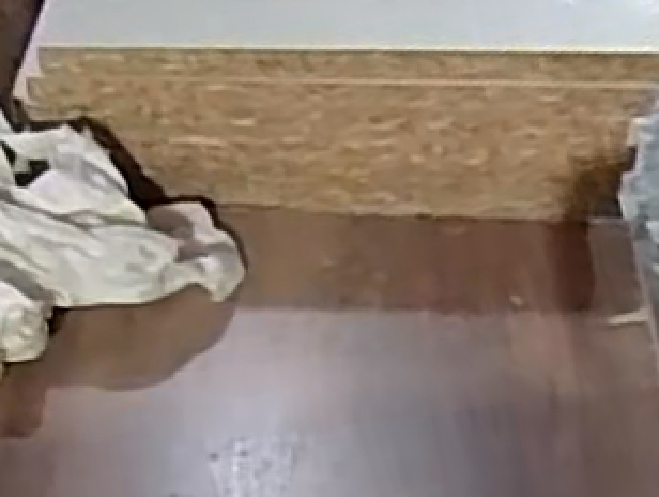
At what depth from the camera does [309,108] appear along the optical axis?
1.961 feet

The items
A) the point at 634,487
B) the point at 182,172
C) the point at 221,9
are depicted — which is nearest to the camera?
the point at 634,487

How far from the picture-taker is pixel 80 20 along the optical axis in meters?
0.948

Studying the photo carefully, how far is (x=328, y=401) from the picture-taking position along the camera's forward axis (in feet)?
1.777

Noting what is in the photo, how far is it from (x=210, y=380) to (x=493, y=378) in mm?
122

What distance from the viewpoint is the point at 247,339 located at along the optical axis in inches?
22.18

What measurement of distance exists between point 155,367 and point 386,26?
1.790 ft

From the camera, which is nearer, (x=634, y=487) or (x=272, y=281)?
(x=634, y=487)

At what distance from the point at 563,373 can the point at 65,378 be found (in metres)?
0.215

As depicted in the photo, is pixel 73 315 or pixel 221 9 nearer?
pixel 73 315

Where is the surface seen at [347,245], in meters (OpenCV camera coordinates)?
(0.009, -0.001, 0.655)

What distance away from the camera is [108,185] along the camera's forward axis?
0.562 m

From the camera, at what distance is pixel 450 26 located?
1.055 metres

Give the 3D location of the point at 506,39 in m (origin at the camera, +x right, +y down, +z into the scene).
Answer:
(0.139, -0.164, 1.061)

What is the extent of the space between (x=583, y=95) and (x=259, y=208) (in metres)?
0.160

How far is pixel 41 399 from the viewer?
0.542 metres

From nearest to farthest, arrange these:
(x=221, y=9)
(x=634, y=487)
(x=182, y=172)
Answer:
(x=634, y=487)
(x=182, y=172)
(x=221, y=9)

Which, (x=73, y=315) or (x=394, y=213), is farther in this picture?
(x=394, y=213)

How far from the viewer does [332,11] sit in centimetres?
101.7

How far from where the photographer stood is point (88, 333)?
563 mm

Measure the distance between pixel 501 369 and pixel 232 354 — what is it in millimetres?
117

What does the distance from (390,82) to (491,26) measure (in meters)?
0.489

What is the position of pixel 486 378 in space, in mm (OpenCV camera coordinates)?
(67, 56, 561)
